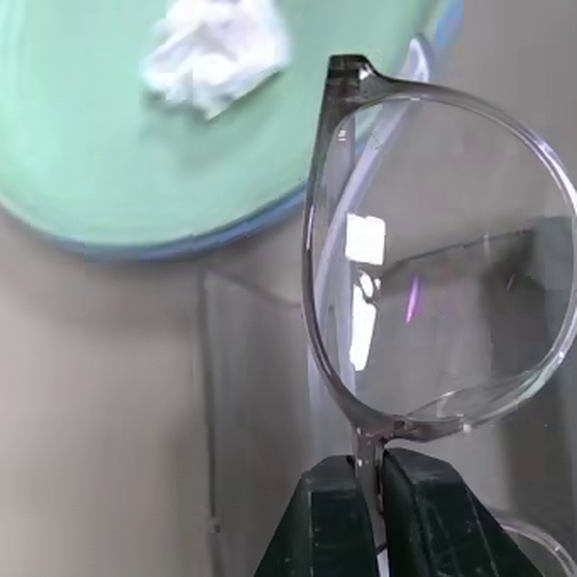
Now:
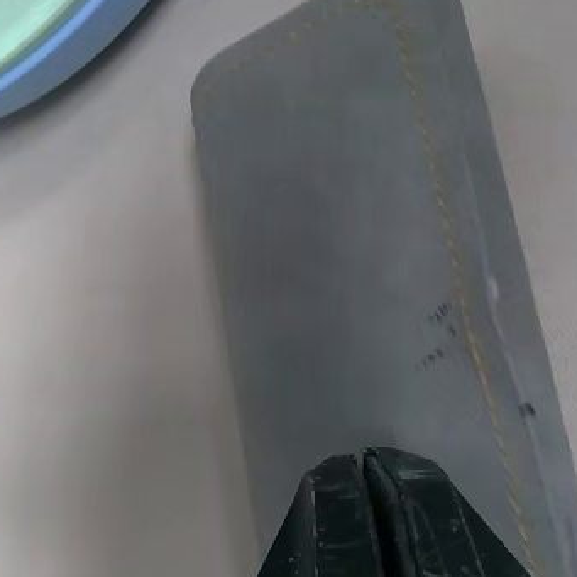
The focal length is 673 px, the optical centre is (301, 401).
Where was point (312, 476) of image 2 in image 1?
on the gripper
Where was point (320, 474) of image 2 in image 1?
on the gripper
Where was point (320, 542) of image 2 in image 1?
on the gripper
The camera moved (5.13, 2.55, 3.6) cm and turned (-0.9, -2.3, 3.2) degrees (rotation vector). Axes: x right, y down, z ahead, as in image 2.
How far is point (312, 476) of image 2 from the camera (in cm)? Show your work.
Same point in image 1: it moves with the camera, so can't triangulate
Estimated depth ≈ 8.4 cm
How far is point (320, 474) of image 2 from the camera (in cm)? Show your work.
Same point in image 1: it moves with the camera, so can't triangulate
Estimated depth ≈ 8.4 cm
